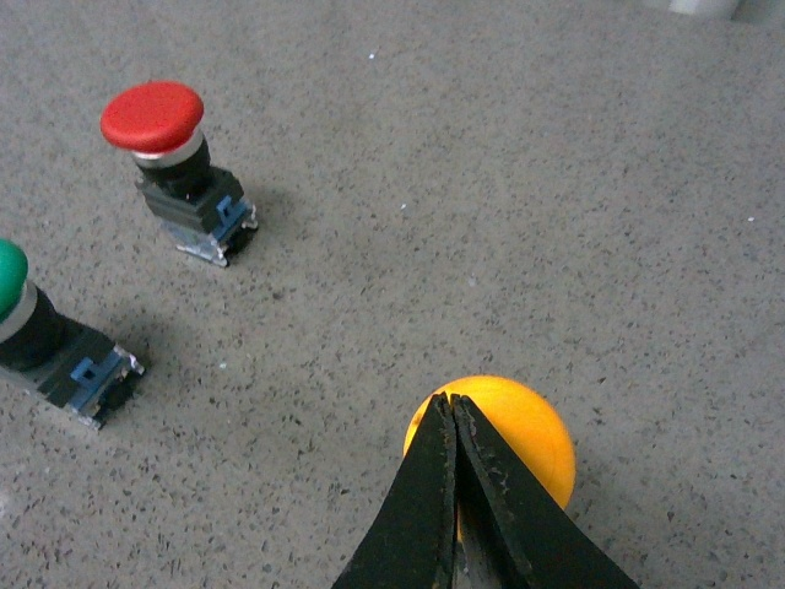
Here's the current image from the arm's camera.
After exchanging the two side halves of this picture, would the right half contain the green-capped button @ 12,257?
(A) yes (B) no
(A) yes
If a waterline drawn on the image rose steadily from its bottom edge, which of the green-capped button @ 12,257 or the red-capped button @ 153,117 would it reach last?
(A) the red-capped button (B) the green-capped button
(A) the red-capped button
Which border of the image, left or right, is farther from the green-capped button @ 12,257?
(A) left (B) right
(B) right
